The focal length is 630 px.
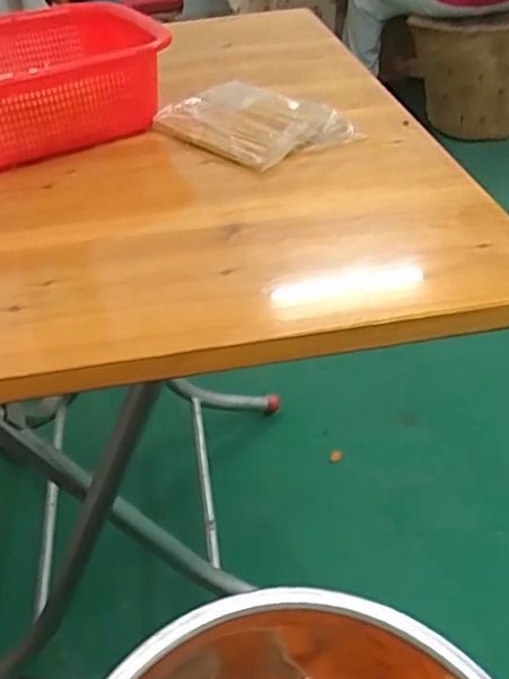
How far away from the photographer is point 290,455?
3.988 feet

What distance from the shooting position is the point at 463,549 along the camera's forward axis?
3.432ft

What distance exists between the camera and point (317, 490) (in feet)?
3.79

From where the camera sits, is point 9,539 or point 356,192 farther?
point 9,539

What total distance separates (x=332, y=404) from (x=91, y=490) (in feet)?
2.23

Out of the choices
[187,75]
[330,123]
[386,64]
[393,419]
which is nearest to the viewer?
[330,123]

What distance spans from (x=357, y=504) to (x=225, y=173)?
2.473 feet

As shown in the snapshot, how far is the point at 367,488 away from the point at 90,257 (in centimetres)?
83.0

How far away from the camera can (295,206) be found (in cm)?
48.2

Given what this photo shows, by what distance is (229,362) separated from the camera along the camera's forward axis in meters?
0.37

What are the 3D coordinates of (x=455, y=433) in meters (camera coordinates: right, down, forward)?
(0.376, 0.176, 1.198)

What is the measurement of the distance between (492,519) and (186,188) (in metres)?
0.83

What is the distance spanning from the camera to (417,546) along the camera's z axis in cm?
106.0

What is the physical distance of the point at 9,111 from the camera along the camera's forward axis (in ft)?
1.72

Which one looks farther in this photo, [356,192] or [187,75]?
[187,75]

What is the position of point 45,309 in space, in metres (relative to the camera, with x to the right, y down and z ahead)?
(-0.134, -0.019, 0.403)

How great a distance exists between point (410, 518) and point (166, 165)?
2.568ft

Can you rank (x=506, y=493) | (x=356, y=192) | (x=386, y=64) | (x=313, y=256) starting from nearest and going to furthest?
(x=313, y=256) → (x=356, y=192) → (x=506, y=493) → (x=386, y=64)

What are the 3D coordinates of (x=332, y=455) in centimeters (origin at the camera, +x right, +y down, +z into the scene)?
(14.6, 21.7, 120.0)

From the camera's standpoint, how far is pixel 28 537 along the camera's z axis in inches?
44.04

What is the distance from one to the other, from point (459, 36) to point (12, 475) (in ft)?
5.91

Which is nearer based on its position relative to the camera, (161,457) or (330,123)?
(330,123)

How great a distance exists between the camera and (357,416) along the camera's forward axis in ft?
4.16
